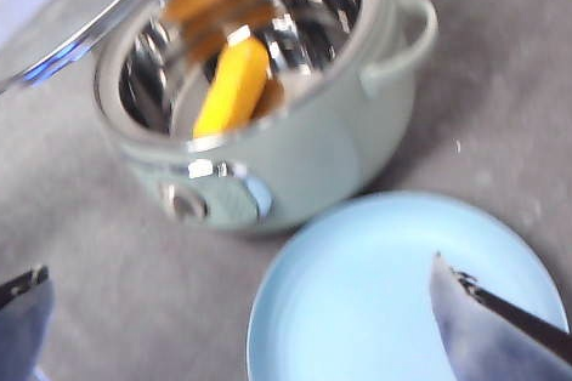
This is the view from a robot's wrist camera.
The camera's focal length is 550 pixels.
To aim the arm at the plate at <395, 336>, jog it ten centimetres to the right and sixteen centimetres down.
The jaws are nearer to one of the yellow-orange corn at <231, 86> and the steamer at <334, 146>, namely the steamer.
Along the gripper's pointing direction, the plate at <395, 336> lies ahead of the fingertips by nineteen centimetres.
